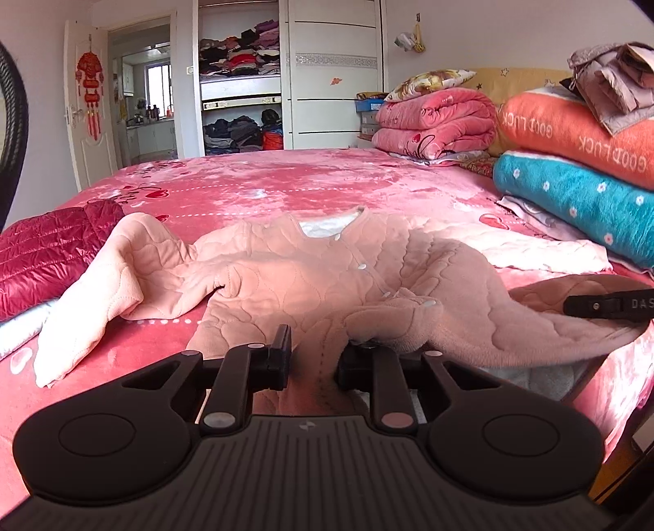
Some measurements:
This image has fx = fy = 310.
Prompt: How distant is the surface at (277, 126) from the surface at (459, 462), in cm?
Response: Estimated: 250.8 cm.

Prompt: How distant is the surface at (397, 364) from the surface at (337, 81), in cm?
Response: Estimated: 248.3 cm.

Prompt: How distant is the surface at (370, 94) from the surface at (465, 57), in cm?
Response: Estimated: 89.1 cm.

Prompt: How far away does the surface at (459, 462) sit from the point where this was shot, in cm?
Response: I'd estimate 4.3 cm.

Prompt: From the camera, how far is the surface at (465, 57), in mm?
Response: That's 1304 mm.

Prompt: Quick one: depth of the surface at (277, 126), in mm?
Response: 2278 mm, roughly.

